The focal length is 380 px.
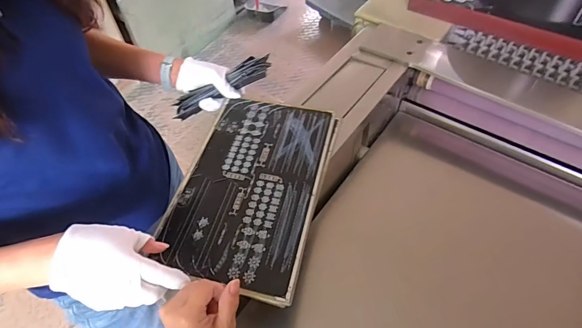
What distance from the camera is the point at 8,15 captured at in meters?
0.392

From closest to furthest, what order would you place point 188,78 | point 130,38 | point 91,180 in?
point 91,180 < point 188,78 < point 130,38

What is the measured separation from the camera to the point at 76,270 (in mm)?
413

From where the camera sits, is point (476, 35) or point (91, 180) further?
point (476, 35)

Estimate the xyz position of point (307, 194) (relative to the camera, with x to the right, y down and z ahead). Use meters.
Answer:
(0.023, 0.045, 0.543)

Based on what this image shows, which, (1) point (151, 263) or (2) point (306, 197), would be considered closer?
(1) point (151, 263)

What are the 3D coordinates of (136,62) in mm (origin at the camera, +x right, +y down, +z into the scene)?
(-284, -186, 691)

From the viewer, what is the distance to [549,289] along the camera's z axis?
0.727m

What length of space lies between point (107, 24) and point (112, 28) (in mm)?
38

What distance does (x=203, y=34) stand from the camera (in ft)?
8.207

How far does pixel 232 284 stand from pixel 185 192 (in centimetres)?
19.3

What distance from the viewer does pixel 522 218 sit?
2.517 feet

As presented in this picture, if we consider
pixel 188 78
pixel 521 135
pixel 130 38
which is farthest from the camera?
pixel 130 38

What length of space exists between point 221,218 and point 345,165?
0.856 ft

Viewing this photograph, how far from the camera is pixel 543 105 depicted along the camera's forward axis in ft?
2.761

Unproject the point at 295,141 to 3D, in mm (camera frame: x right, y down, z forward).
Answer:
(8, -36, 611)

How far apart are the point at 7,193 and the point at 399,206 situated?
78.3 centimetres

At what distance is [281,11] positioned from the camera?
2731 mm

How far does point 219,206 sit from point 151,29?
1916mm

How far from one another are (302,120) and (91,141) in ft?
1.052

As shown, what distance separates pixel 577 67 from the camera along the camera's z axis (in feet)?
2.716

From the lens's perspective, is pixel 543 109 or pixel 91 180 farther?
pixel 543 109

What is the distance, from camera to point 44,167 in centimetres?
45.4
